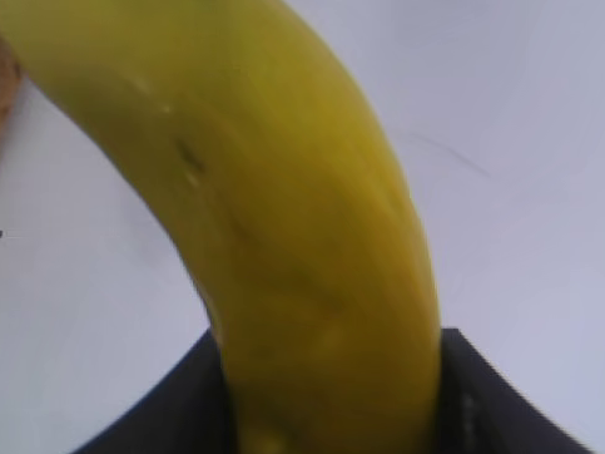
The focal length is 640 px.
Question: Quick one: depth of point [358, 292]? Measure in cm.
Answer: Roughly 8.9 cm

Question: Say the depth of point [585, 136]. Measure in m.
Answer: Roughly 0.325 m

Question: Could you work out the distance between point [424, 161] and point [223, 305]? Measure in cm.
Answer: Roughly 24.7 cm

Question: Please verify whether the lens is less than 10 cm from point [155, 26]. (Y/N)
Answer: Y

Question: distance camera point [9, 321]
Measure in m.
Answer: Roughly 0.328 m

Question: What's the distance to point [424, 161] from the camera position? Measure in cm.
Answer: Roughly 32.4 cm

